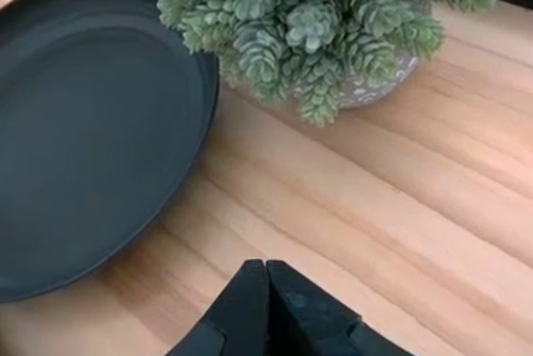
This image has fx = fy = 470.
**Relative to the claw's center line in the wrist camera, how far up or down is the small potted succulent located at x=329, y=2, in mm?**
Up 62 mm

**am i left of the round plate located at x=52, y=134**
No

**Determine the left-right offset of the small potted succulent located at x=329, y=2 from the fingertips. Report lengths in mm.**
Right 32 mm

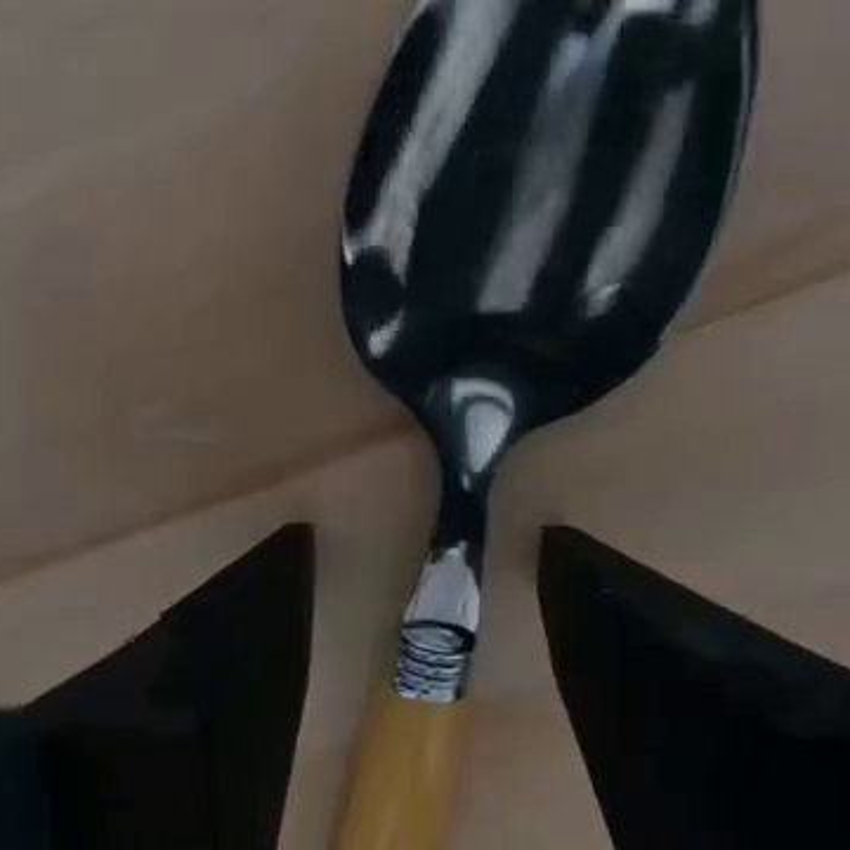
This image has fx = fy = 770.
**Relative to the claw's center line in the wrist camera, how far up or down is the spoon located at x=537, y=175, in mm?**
Up 53 mm

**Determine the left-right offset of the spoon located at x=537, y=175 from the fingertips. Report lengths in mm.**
Right 8 mm

